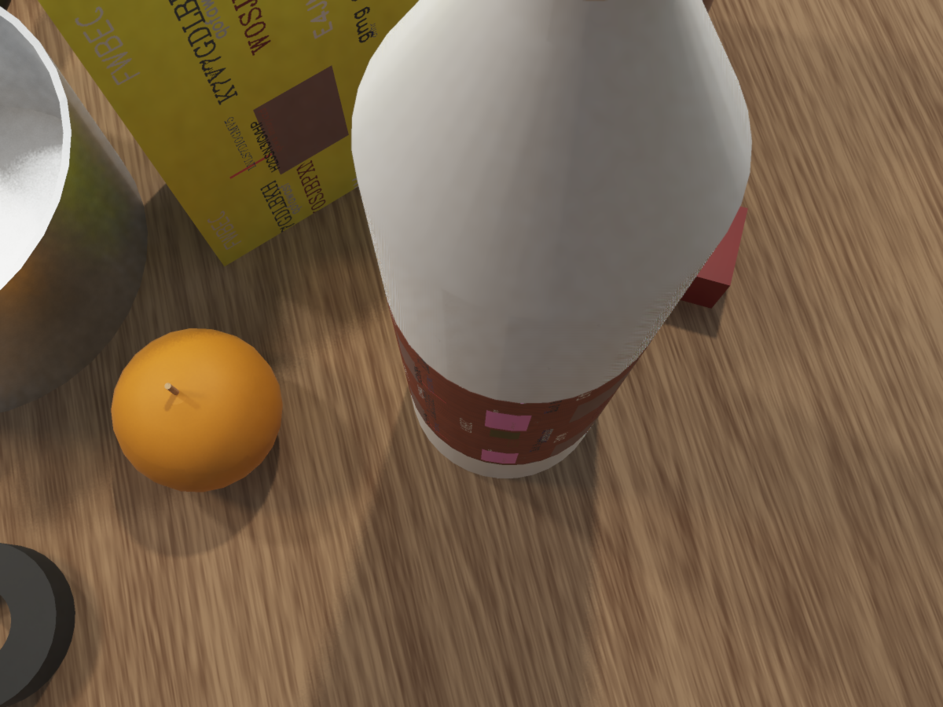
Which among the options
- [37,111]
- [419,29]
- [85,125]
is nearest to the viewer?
[419,29]

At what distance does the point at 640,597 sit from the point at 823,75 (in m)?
0.29

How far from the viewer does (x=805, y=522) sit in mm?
403

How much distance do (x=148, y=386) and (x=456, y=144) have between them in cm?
23.4

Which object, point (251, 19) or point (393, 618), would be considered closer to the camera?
point (251, 19)

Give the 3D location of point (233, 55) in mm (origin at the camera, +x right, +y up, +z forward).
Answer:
(-83, 104, 310)

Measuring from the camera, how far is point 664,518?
40.3cm

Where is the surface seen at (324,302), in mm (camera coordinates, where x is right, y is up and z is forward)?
(-71, 24, 430)

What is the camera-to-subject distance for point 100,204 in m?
0.38

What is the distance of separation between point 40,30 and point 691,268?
0.42m

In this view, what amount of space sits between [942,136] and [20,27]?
0.44 metres

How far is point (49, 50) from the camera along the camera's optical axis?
467 millimetres

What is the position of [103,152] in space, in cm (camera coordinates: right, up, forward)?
(-16.1, 8.8, 38.9)

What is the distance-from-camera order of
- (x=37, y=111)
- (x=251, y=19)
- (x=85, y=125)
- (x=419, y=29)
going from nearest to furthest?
(x=419, y=29)
(x=251, y=19)
(x=85, y=125)
(x=37, y=111)

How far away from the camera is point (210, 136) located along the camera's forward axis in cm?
34.0

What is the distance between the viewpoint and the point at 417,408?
368 millimetres

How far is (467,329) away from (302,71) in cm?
18.2

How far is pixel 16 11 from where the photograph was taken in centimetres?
47.4

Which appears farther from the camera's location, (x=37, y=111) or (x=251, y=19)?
(x=37, y=111)

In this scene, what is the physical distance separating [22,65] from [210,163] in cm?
12.7

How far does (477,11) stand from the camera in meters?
0.15

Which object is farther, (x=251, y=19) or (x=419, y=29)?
(x=251, y=19)

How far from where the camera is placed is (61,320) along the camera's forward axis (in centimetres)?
37.7
